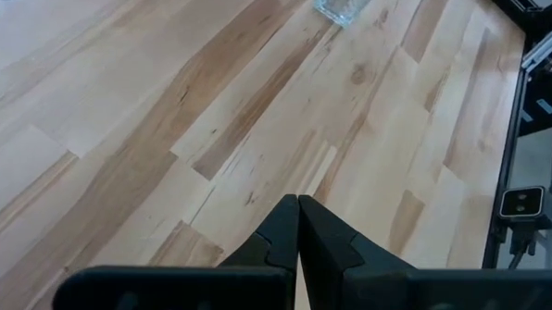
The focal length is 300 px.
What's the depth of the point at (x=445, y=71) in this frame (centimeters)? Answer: It's roughly 45.0cm from the lens.
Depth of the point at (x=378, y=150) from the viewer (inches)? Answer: Somewhere near 13.7in.
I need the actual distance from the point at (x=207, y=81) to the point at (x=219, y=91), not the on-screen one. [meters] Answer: Around 0.015m, point to point.
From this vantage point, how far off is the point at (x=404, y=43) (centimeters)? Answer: 43.1cm.
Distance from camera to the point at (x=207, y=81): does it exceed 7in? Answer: yes
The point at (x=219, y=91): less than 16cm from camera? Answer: no
